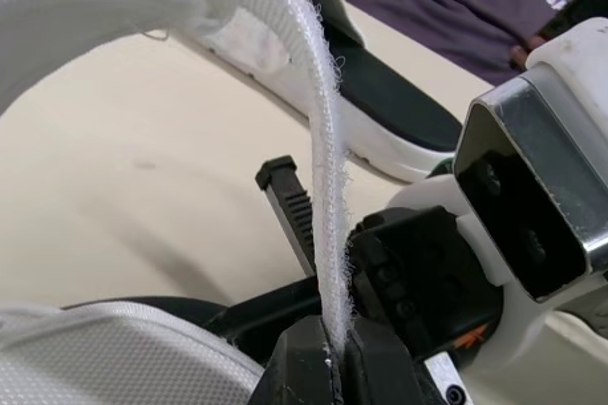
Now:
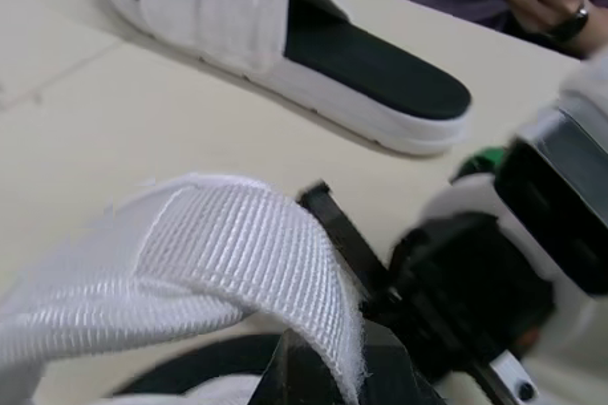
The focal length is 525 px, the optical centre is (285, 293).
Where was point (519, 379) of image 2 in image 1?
[451, 382]
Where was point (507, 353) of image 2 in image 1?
[444, 354]
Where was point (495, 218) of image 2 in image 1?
[456, 216]
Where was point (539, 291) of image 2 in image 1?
[488, 293]
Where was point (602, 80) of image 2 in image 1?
[567, 48]
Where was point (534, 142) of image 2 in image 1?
[489, 104]
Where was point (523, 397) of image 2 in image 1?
[452, 401]
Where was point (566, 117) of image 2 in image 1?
[528, 85]
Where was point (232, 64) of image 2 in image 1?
[240, 60]
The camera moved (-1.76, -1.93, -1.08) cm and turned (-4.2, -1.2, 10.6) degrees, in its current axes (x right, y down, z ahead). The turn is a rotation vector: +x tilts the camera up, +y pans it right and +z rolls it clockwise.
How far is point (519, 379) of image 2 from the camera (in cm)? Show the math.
Same point in image 1: (451, 382)
Lens distortion: small
Corrected for the turn = (451, 382) rotated by (4.2, 1.2, -10.6) degrees = (472, 311)
Disparity in y = 311 - 379 = -68 px
Pixels from centre = 311 - 293 = 18 px
Depth = (focal length × move down - pixels from centre × move ahead) / disparity = (525 × (-1.93) - 18 × (-1.08)) / (-68) = (-1013.25 - (-19.44)) / (-68) = -993.81 / (-68) = 14.6 cm
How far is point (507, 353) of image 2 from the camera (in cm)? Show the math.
Same point in image 1: (444, 354)
Lens distortion: small
Corrected for the turn = (444, 354) rotated by (4.2, 1.2, -10.6) degrees = (460, 284)
Disparity in y = 284 - 353 = -69 px
Pixels from centre = 284 - 293 = -9 px
Depth = (focal length × move down - pixels from centre × move ahead) / disparity = (525 × (-1.93) - (-9) × (-1.08)) / (-69) = (-1013.25 - 9.72) / (-69) = -1022.97 / (-69) = 14.8 cm
